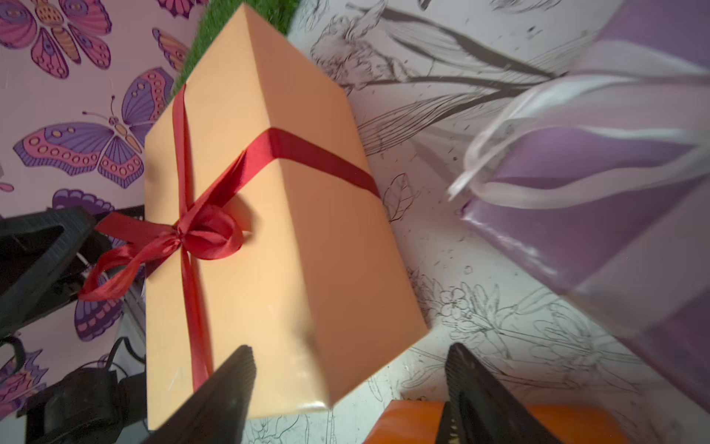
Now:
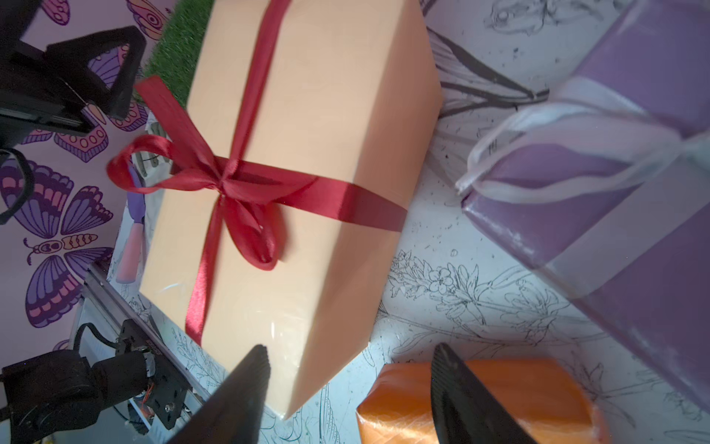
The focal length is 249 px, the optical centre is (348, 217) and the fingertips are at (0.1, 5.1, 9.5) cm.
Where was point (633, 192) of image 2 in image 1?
[698, 188]
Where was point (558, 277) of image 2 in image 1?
[593, 305]
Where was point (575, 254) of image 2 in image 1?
[619, 273]
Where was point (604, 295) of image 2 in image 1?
[661, 333]
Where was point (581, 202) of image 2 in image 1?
[620, 203]
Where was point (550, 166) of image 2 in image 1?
[570, 158]
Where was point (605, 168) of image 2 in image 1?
[651, 155]
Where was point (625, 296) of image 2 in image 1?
[695, 337]
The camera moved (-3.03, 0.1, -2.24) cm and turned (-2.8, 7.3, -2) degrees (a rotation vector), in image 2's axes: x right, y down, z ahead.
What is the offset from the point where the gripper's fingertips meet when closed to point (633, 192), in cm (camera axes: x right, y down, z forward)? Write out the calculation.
Same point in image 1: (698, 188)
Lens distortion: small
Corrected for the turn = (698, 188) rotated by (2.8, -7.3, 2) degrees = (620, 191)
Parallax in x = 620 - 633 = -13 px
Pixels from centre = 620 - 348 = 272 px
Depth = (focal length * move right - pixels from centre * move ahead) / parallax = (249 * (-3.03) - 272 * (-2.24)) / (-13) = (-754.47 - (-609.28)) / (-13) = -145.19 / (-13) = 11.2 cm
Right of the camera = (x - centre x) * depth / focal length = (633 - 348) * 11.2 / 249 = 12.8 cm
Down from the camera = (y - centre y) * depth / focal length = (192 - 217) * 11.2 / 249 = -1.1 cm
Offset = (right, down, depth) - fingertips = (12.8, -1.1, 11.2) - (0.1, 5.1, 9.5) = (12.7, -6.2, 1.7) cm
Would closing now pinch that exact spot? no
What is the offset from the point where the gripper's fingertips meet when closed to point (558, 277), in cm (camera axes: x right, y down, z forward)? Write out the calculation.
Same point in image 1: (593, 305)
Lens distortion: small
Corrected for the turn = (593, 305) rotated by (2.8, -7.3, 2) degrees = (532, 290)
Parallax in x = 532 - 558 = -26 px
Pixels from centre = 532 - 348 = 184 px
Depth = (focal length * move right - pixels from centre * move ahead) / parallax = (249 * (-3.03) - 184 * (-2.24)) / (-26) = (-754.47 - (-412.16)) / (-26) = -342.31 / (-26) = 13.2 cm
Right of the camera ≈ 11.1 cm
Down from the camera ≈ 3.0 cm
Offset = (right, down, depth) - fingertips = (11.1, 3.0, 13.2) - (0.1, 5.1, 9.5) = (11.0, -2.1, 3.7) cm
Would closing now pinch that exact spot? no
